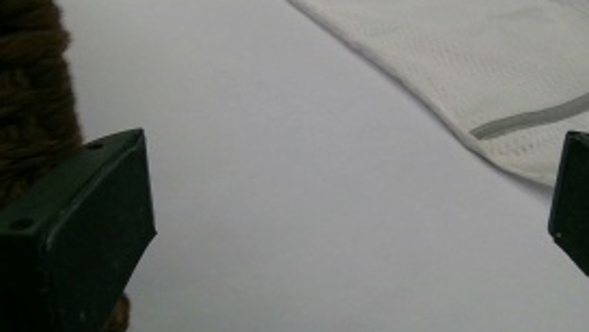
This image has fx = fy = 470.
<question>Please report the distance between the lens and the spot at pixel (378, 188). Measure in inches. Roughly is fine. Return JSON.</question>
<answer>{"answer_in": 9}</answer>
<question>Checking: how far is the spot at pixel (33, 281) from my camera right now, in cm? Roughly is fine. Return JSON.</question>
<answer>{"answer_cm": 6}</answer>
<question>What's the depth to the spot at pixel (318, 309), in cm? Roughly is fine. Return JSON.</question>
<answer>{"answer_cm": 17}</answer>
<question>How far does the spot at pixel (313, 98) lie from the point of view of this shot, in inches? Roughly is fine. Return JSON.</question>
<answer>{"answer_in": 11}</answer>
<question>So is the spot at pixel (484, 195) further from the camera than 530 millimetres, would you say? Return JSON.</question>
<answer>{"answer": false}</answer>
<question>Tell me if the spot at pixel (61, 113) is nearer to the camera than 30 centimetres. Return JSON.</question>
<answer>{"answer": true}</answer>
